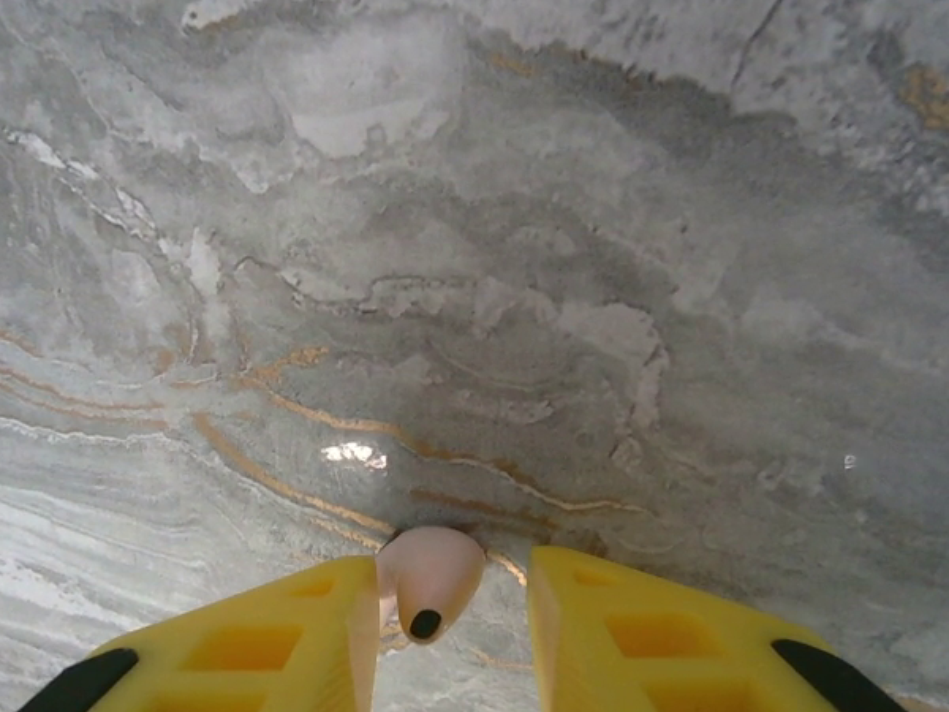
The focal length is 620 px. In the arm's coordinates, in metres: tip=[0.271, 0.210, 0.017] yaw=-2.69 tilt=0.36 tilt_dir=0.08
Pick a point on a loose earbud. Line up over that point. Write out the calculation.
Loose earbud: at (429, 576)
Where the gripper would land: (451, 579)
Error right in the image ≈ -0.001 m
Error up in the image ≈ 0.005 m
Image right, in the arm's axes = (cos(yaw), sin(yaw)) = (cos(-2.69), sin(-2.69)) = (-0.900, -0.436)
Image up, in the arm's axes = (-sin(yaw), cos(yaw)) = (0.436, -0.900)
Move = error right * image right + error up * image up = -0.001 * (-0.900, -0.436) + 0.005 * (0.436, -0.900) = (0.003, -0.004) m
Target = tip + move = (0.271, 0.210) + (0.003, -0.004) = (0.274, 0.206) m
Length of the move = sqrt(0.003^2 + (-0.004)^2) = 0.005 m
Lined up to begin with (within 0.02 m)? 0.005 < 0.02, so yes
